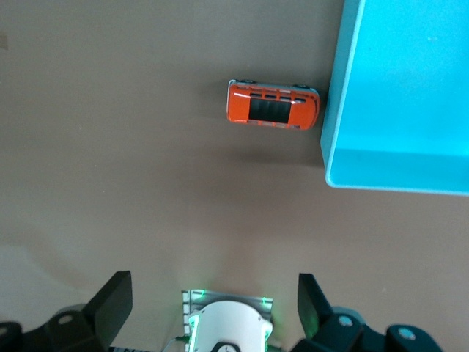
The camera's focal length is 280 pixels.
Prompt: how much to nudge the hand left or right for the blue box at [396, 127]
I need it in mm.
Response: About 238 millimetres to the right.

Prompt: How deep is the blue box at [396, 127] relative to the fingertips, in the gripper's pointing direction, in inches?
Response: Around 9.5 inches forward.

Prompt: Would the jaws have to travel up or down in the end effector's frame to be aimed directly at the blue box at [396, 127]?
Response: It's up in the gripper's frame.

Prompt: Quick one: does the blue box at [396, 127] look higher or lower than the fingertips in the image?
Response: In the image, the blue box at [396, 127] appears higher than the fingertips.

